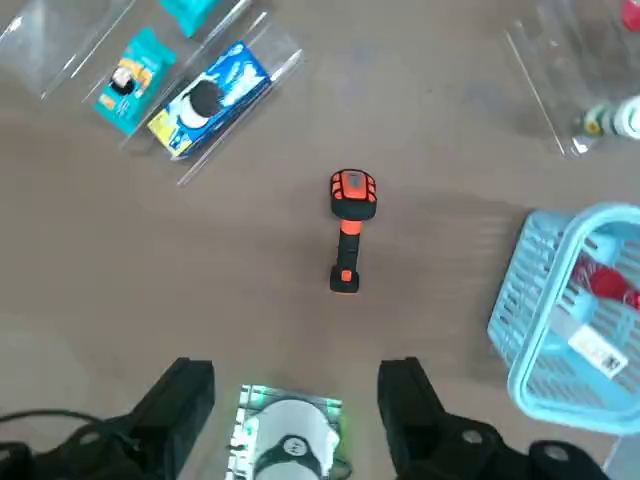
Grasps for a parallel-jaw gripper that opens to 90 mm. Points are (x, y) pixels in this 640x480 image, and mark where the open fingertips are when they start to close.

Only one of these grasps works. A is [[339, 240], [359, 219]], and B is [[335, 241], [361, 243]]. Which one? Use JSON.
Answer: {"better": "B", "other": "too_narrow"}

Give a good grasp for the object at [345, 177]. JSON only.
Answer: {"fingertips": [[333, 230], [364, 232]]}

